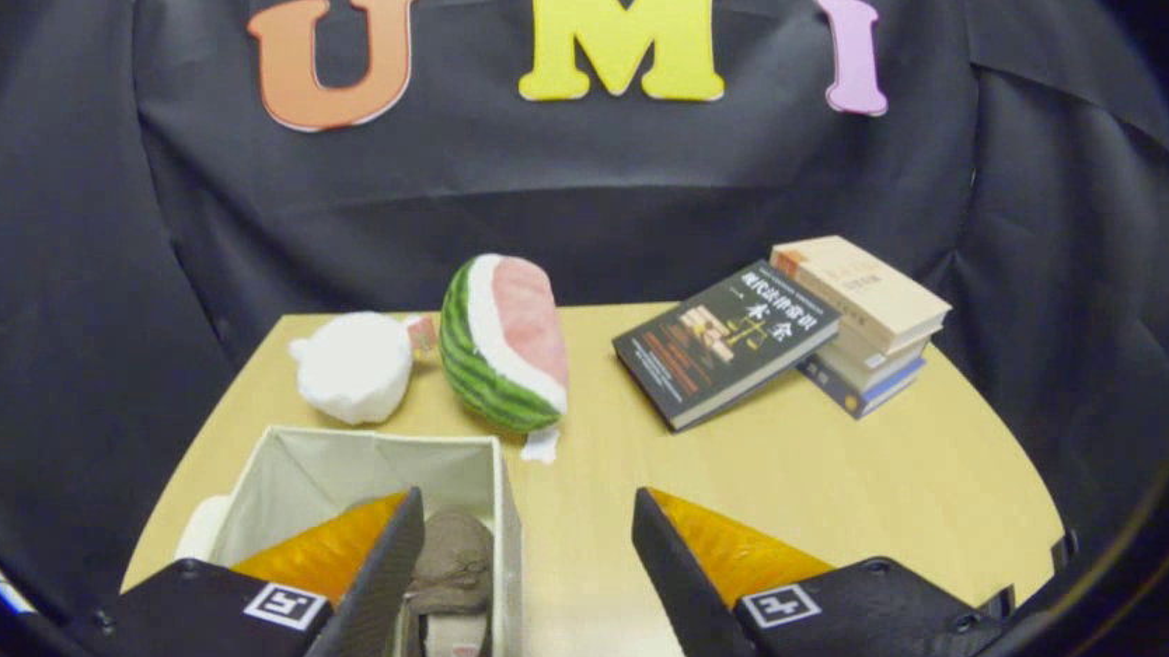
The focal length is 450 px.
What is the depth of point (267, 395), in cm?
57.3
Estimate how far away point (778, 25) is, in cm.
58.9
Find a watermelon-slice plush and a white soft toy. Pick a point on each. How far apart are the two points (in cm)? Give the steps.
Watermelon-slice plush: at (503, 349), depth: about 46.2 cm
White soft toy: at (353, 359), depth: about 48.0 cm
Difference in the image plane: about 17.7 cm
Depth difference = 48.0 - 46.2 = 1.8 cm
Distance = sqrt(difference in the image plane^2 + depth difference^2) = sqrt(17.7^2 + 1.8^2) = 17.8 cm
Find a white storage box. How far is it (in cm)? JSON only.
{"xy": [316, 468], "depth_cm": 32.6}
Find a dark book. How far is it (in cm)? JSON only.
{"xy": [721, 342], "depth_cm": 53.5}
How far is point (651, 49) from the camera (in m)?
0.631
